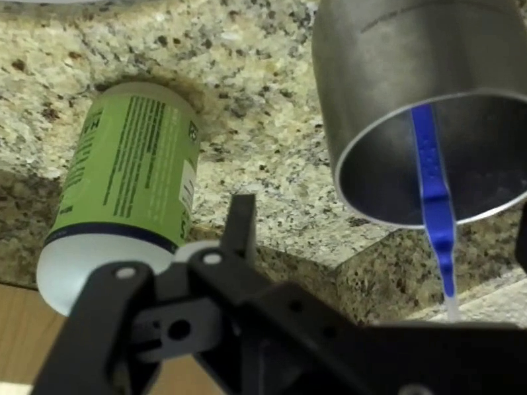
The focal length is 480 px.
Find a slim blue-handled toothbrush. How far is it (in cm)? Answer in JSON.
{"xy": [438, 206], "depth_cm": 19.3}
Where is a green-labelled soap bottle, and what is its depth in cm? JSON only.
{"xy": [130, 164], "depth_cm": 23.9}
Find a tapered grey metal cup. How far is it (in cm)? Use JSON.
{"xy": [408, 25], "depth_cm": 16.6}
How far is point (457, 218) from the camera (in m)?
0.203
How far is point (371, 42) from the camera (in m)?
0.170
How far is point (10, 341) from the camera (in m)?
0.293
